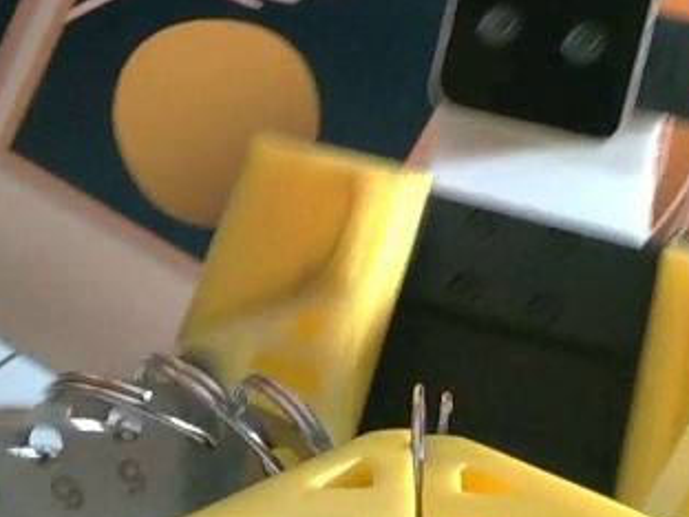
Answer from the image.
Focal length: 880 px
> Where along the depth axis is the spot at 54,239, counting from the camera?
The depth of the spot at 54,239 is 0.789 m.
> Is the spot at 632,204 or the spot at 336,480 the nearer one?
Between the spot at 336,480 and the spot at 632,204, the nearer to the camera turns out to be the spot at 336,480.
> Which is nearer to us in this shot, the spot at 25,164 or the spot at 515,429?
Measured from the camera, the closer of the spot at 25,164 and the spot at 515,429 is the spot at 515,429.
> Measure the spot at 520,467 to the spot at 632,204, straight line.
The estimated distance from the spot at 632,204 to the spot at 520,467 is 0.109 m.
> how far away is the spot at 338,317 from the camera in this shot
The picture puts the spot at 338,317 at a depth of 0.109 m.
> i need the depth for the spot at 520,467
The spot at 520,467 is at a depth of 0.083 m.
